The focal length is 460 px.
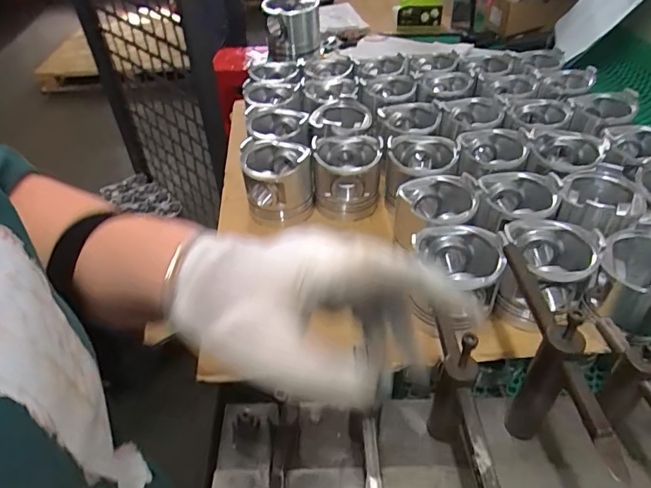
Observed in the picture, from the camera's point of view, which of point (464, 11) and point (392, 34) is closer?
point (392, 34)

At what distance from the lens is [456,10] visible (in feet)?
5.266

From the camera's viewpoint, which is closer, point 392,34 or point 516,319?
point 516,319

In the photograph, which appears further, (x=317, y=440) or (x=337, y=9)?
(x=337, y=9)

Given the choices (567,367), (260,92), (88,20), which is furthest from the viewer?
(88,20)

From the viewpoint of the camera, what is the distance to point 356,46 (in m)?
1.302

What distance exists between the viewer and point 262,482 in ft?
1.040

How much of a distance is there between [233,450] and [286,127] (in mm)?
435

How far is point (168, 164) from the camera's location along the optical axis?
1.619 metres

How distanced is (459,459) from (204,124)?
1089mm

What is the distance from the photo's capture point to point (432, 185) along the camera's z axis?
0.524 meters

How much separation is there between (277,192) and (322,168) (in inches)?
2.38

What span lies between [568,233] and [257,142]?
0.376m

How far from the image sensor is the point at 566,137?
59.0 cm

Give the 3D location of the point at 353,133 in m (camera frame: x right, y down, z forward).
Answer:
(0.037, -0.145, 0.600)

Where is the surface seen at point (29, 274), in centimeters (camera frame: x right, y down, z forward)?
(-10.7, 1.1, 16.5)

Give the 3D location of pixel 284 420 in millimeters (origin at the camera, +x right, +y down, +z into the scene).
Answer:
(-30, 130, 336)

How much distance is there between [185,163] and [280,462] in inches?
52.11

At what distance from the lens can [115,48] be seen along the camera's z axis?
1461mm

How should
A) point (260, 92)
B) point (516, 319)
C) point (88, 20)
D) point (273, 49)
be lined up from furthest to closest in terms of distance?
1. point (88, 20)
2. point (273, 49)
3. point (260, 92)
4. point (516, 319)

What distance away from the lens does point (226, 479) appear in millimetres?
319

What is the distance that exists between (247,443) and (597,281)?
343 millimetres

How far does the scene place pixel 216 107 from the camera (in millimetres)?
1176
